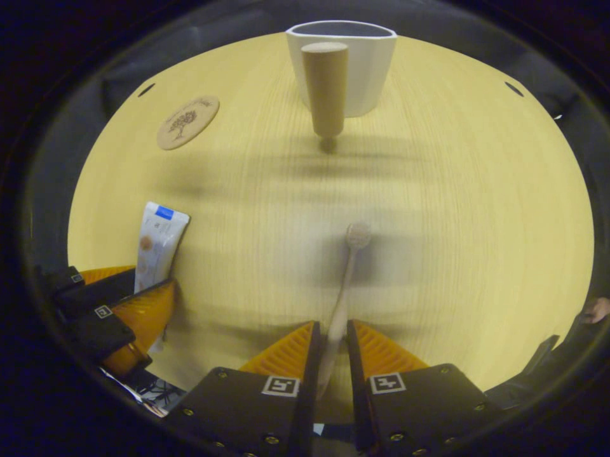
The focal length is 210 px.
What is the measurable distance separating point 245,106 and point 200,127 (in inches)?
2.14

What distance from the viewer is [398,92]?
154 mm

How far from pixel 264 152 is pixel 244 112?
71mm

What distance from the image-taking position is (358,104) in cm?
13.9

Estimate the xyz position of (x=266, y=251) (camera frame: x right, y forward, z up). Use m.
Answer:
(-0.029, 0.148, -0.019)

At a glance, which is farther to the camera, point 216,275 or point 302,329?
point 216,275

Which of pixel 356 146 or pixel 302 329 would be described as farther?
pixel 356 146

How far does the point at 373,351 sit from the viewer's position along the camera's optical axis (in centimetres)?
8.9

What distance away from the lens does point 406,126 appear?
147 mm

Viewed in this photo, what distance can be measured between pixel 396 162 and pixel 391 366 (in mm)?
158

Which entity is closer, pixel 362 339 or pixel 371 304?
pixel 362 339

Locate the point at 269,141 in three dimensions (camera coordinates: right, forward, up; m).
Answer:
(-0.033, 0.162, 0.086)

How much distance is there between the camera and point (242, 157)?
16.3 centimetres

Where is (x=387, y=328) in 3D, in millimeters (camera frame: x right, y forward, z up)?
(59, 126, -85)

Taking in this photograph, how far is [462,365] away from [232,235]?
25.2 centimetres

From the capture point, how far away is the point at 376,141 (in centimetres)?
14.8

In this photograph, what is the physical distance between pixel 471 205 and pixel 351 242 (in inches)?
4.37

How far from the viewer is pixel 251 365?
8.0 cm

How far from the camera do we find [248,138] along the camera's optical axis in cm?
16.5

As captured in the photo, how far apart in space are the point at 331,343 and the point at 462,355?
12.9cm

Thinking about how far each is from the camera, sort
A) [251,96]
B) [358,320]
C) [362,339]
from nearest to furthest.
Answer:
[362,339] → [358,320] → [251,96]

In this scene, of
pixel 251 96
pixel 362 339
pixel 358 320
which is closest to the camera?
pixel 362 339

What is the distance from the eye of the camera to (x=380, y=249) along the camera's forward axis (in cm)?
13.6
